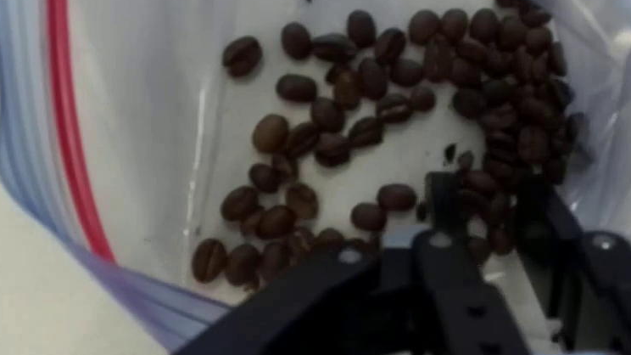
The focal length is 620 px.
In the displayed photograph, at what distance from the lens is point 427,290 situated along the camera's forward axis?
10.5 centimetres

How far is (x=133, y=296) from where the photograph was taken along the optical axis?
0.163m

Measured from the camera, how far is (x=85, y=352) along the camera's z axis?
162 mm

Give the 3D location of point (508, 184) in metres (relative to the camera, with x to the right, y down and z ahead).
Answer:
(0.057, 0.002, 0.179)

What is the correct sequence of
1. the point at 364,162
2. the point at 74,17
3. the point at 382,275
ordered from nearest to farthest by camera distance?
the point at 382,275, the point at 74,17, the point at 364,162

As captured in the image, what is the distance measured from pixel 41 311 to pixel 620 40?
0.586 feet

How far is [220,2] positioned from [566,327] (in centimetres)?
11.3

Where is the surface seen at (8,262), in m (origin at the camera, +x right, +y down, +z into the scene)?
(-0.072, 0.020, 0.156)

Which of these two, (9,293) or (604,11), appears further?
(604,11)

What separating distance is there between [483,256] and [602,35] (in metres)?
0.078

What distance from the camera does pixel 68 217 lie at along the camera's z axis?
6.21 inches

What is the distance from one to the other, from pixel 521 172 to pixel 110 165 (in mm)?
112

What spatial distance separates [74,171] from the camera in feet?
0.515

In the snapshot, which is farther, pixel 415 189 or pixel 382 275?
pixel 415 189

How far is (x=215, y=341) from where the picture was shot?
9.8 cm

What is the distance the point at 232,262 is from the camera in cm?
16.5

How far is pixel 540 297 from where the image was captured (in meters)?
0.143

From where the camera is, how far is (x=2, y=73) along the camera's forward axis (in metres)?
0.151

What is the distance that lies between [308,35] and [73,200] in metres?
0.072

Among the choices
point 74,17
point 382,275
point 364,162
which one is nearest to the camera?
point 382,275

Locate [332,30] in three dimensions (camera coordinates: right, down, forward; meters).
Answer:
(0.005, -0.040, 0.167)

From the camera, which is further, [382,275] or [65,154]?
[65,154]
